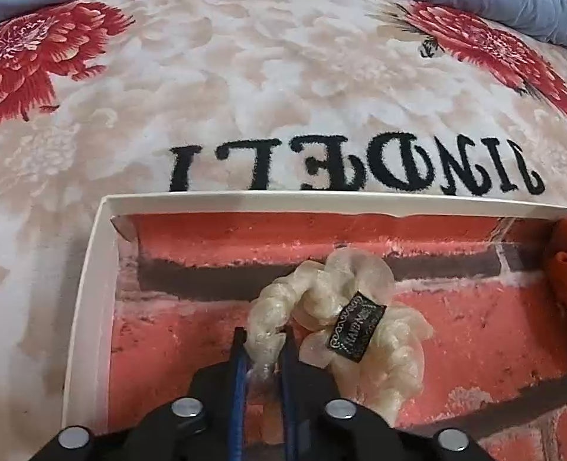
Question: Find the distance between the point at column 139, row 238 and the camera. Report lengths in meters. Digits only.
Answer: 0.153

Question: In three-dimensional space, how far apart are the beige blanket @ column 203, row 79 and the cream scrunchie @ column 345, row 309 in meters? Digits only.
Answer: 0.199

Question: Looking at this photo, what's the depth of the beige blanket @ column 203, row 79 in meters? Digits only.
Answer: 0.248

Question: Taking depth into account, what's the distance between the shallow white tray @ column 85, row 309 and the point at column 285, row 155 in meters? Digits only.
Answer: 0.140

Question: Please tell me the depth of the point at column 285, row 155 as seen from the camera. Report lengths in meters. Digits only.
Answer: 0.211

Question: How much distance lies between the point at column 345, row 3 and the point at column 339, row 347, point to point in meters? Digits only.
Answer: 0.415

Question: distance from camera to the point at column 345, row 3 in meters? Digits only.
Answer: 0.382

